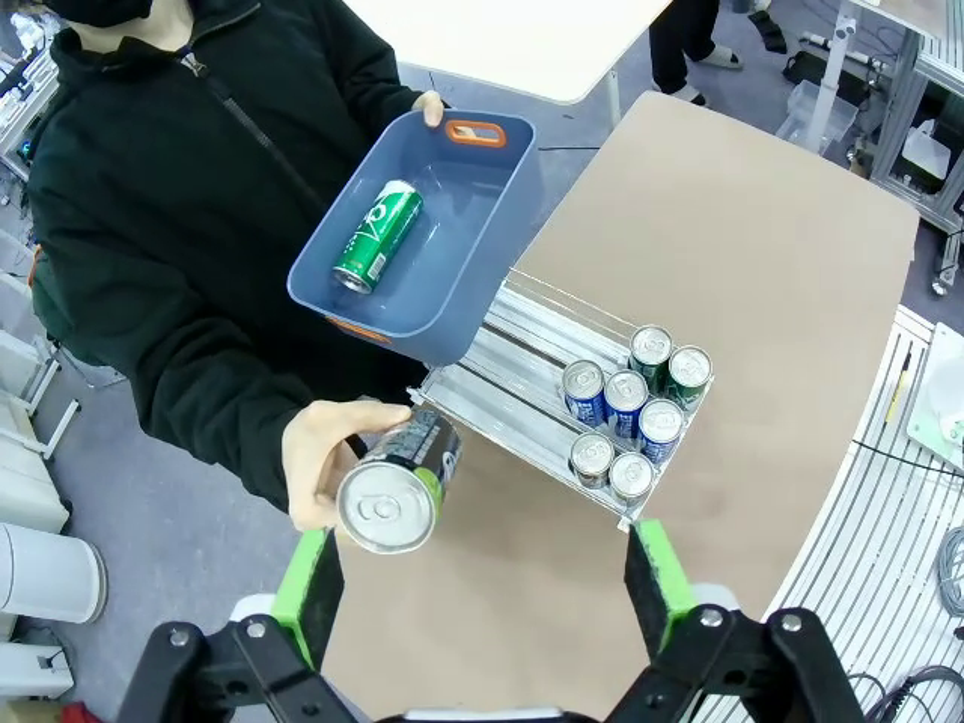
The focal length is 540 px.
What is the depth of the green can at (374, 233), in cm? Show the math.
Physical size ≈ 5.2 cm
Edge pixels: (359, 224), (397, 248)
Apparent size = √((397 − 359)² + (248 − 224)²) = 45 px
Depth = focal length × physical size ÷ apparent size = 540 × 5.2 ÷ 45 = 62.4 cm
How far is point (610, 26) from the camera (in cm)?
107.1
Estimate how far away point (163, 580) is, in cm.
177.5
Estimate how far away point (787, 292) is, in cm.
74.9
